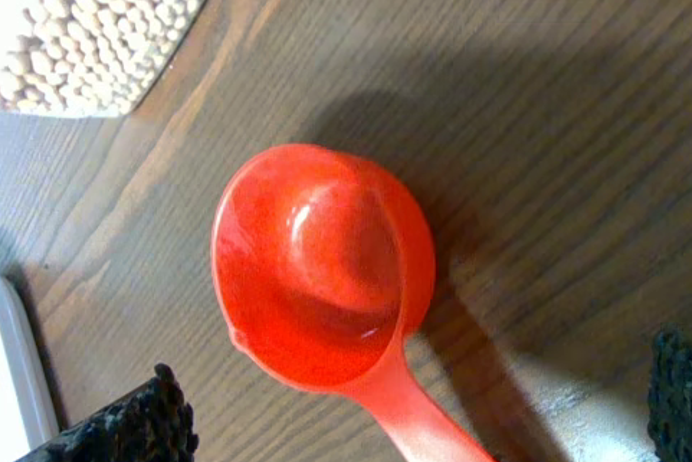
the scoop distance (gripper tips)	2.5 inches
